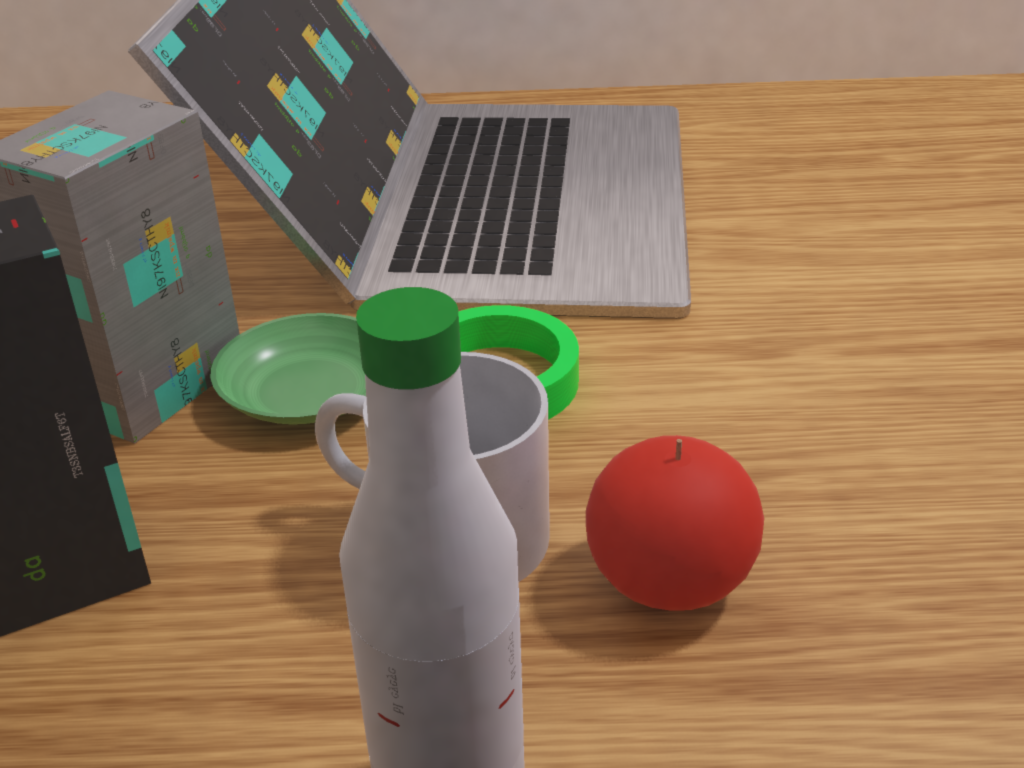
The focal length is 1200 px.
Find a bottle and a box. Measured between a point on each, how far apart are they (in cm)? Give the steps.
Bottle: at (429, 556), depth ≈ 37.6 cm
Box: at (132, 247), depth ≈ 63.9 cm
Offset across the image ≈ 21.7 cm
Depth offset = 63.9 - 37.6 = 26.3 cm
Straight-line distance = √(offset across the image² + depth offset²) = √(21.7² + 26.3²) = 34.1 cm
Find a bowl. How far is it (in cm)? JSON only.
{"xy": [290, 367], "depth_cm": 73.6}
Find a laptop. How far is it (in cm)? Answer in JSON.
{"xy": [428, 167], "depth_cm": 94.4}
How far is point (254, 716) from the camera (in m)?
0.52
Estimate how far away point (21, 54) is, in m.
1.08
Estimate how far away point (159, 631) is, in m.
0.56
